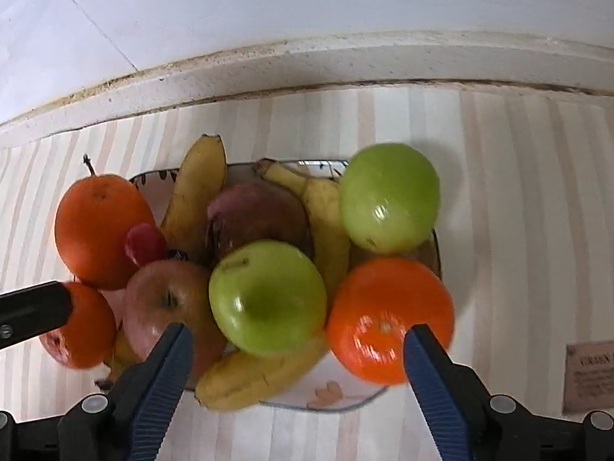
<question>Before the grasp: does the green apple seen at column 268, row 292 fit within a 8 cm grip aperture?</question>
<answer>yes</answer>
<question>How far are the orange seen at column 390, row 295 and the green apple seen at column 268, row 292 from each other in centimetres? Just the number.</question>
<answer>5.5</answer>
